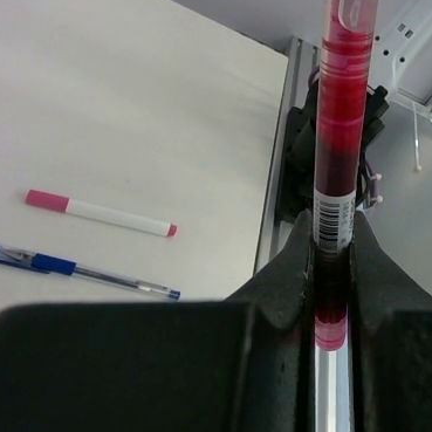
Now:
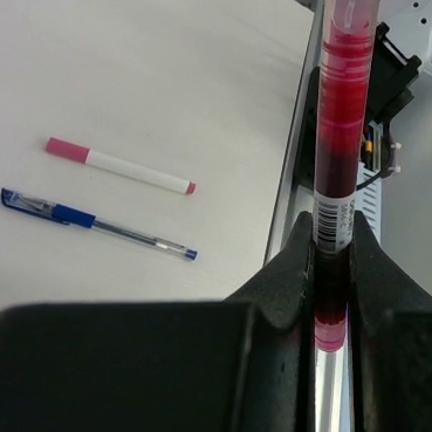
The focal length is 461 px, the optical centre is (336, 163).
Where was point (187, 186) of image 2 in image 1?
[169, 229]
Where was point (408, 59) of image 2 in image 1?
[374, 89]
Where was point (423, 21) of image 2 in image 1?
[385, 53]
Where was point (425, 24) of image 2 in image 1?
[387, 55]
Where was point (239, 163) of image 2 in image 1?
[220, 203]
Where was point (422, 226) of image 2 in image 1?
[408, 253]
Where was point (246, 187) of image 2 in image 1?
[228, 226]
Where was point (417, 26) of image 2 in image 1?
[380, 58]
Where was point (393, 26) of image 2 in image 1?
hidden
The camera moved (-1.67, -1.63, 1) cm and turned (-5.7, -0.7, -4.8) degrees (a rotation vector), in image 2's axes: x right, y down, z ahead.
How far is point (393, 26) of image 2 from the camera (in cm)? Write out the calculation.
Match in image 1: hidden, so can't triangulate
Estimated depth ~ 46.0 cm
